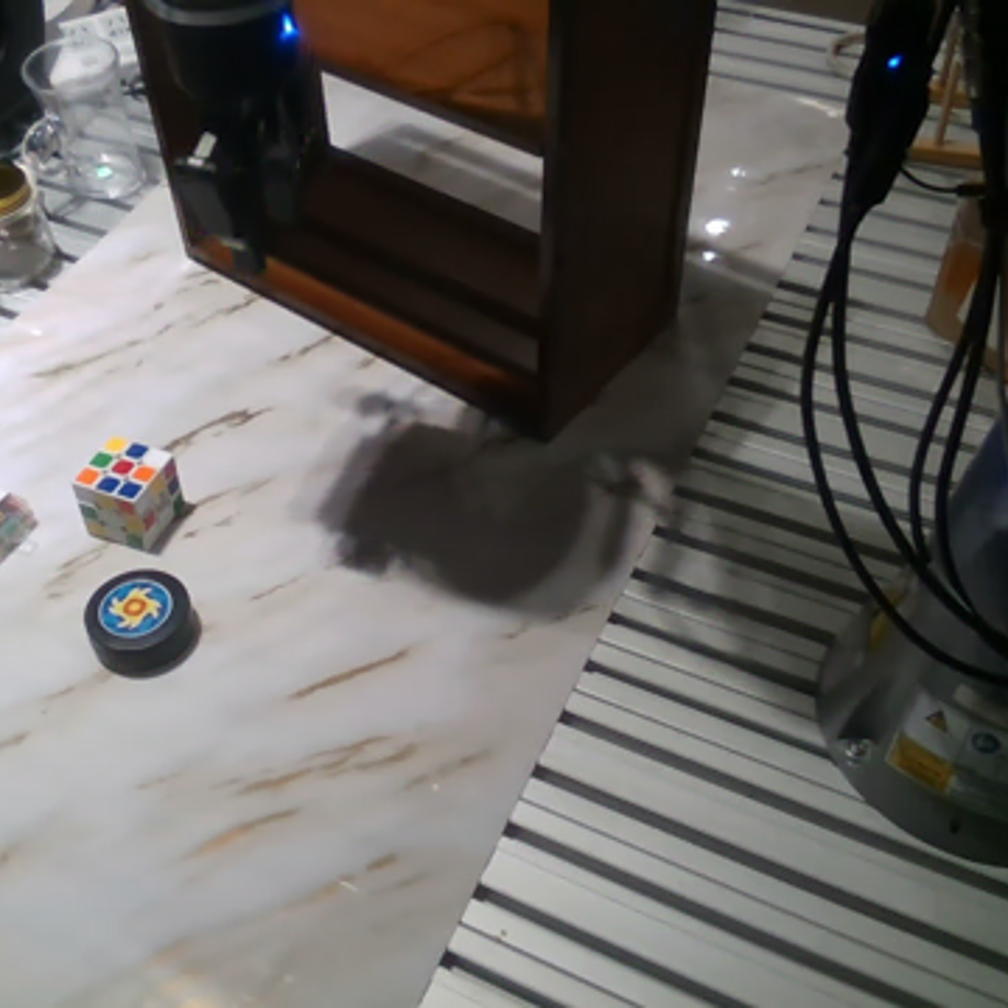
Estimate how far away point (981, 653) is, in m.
0.69
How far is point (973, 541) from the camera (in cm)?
68.5
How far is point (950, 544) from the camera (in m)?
0.69
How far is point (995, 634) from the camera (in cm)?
67.4
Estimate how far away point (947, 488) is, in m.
0.71
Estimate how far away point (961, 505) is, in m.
0.70
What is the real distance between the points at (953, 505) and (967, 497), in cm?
0.9
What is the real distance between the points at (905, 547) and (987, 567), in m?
0.06
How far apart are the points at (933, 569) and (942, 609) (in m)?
0.02
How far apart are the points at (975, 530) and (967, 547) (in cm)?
1.0
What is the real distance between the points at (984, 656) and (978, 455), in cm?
10.8
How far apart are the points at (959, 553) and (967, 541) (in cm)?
0.7
